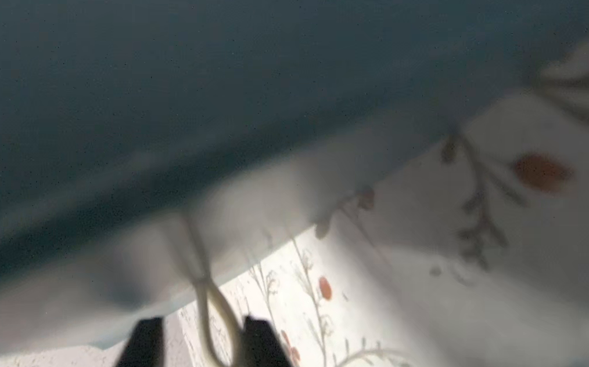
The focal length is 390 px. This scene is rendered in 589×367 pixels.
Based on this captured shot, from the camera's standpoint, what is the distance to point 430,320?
0.092 metres

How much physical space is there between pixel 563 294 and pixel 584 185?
16 millimetres

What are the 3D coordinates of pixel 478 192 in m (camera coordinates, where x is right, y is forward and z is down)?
(0.027, 0.070, 0.001)

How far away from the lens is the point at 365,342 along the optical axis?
11.8 cm

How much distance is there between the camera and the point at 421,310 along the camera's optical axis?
0.093m

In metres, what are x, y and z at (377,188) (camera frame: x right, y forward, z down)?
(0.016, 0.089, 0.000)

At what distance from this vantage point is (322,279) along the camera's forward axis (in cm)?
12.6

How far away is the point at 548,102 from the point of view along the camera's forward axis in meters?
0.056

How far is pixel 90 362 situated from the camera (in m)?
0.579

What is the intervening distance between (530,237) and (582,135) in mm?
17

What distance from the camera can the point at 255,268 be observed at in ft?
0.582

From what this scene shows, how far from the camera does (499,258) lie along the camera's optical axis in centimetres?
7.2

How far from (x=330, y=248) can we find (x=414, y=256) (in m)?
0.030

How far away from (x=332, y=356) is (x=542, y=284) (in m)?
0.083

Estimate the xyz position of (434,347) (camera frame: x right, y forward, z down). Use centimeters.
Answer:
(2.7, 9.4, 3.0)

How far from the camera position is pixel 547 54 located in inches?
2.06

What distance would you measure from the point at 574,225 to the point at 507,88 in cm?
1.8

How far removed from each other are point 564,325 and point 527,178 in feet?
0.067
